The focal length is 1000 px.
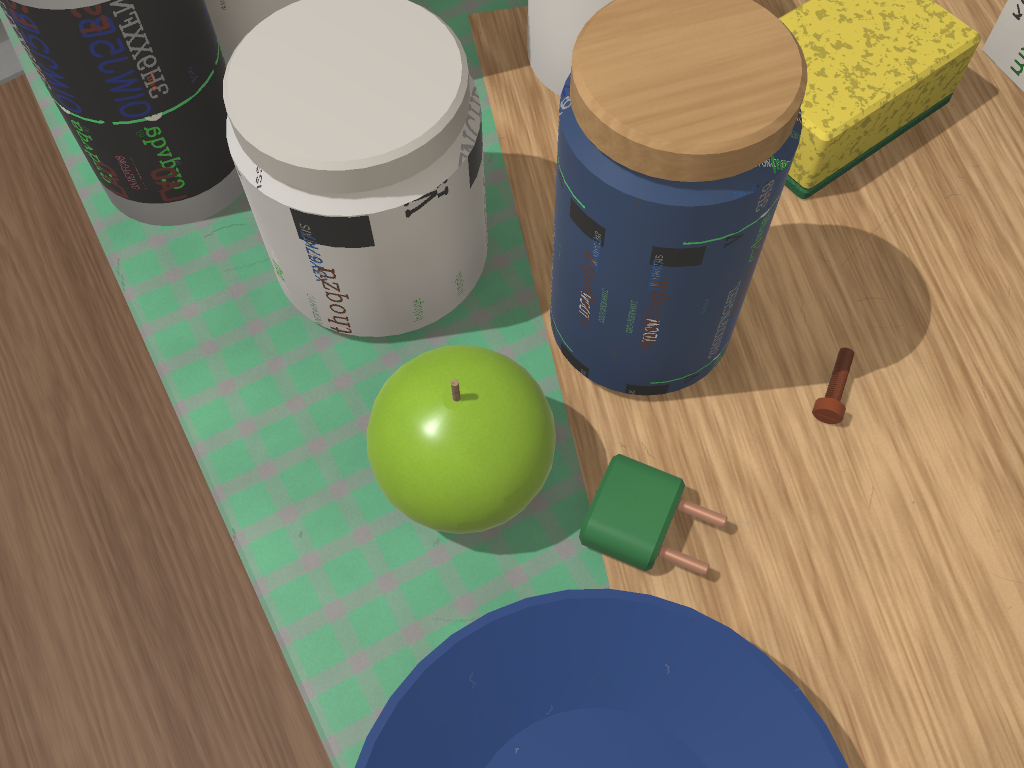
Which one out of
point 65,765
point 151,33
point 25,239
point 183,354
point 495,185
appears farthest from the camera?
point 25,239

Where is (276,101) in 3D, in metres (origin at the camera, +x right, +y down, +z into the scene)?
(-0.076, -0.091, 0.323)

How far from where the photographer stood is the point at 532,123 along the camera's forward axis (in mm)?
452

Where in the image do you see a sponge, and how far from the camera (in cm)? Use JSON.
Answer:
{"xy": [870, 78], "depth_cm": 41.0}

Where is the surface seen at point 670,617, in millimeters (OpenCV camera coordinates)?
(51, 75, 320)

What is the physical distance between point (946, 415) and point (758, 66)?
17.2cm

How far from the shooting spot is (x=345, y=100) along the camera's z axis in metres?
0.323

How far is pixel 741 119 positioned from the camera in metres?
0.268

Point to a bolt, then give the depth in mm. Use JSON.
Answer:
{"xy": [835, 389], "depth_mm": 376}

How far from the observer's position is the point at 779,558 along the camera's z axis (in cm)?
35.3

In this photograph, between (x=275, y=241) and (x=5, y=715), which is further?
(x=5, y=715)

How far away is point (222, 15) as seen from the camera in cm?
40.0

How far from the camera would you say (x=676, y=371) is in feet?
1.195

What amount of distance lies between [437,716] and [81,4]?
0.839 ft

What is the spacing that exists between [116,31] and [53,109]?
143 mm

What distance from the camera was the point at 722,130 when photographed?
0.266m

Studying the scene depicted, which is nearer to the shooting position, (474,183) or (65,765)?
(474,183)

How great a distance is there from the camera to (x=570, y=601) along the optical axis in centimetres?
32.2
